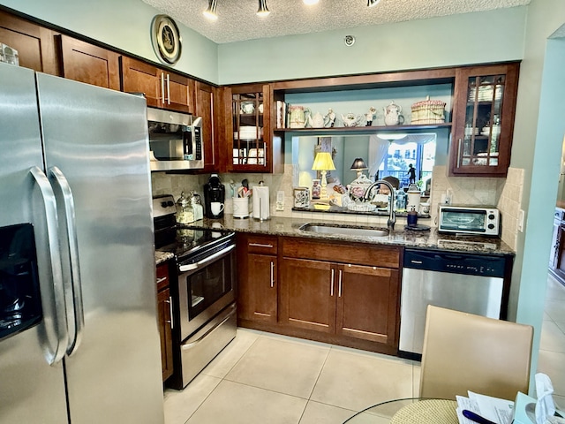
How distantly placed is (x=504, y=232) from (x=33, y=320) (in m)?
2.87

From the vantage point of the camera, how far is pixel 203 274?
8.30ft

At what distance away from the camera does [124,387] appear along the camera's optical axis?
1.62 metres

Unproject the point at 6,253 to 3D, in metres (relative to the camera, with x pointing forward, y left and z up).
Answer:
(1.12, 0.88, -0.13)

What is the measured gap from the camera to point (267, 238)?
2.92 m

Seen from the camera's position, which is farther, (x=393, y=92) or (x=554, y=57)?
(x=393, y=92)

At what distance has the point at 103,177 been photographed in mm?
1437

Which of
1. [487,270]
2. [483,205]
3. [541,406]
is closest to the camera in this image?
[541,406]

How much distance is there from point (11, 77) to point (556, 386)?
344 cm

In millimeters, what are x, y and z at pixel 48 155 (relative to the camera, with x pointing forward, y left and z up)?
(1221, 818, 199)

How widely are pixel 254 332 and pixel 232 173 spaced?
157 centimetres

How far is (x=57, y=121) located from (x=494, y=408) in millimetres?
1762

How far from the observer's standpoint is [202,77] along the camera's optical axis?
3020 mm

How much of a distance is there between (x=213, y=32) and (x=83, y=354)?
102 inches

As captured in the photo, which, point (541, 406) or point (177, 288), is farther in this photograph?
point (177, 288)

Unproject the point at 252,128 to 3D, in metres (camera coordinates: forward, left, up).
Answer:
(3.19, 0.28, 0.76)

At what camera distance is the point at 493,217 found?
8.70 ft

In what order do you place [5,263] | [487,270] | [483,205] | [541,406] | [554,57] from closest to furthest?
[541,406], [5,263], [554,57], [487,270], [483,205]

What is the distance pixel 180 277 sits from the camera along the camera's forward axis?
2.25m

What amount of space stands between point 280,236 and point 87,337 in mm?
1689

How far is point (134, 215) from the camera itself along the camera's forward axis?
1599mm

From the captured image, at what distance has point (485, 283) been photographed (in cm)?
239

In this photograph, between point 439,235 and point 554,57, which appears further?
point 439,235
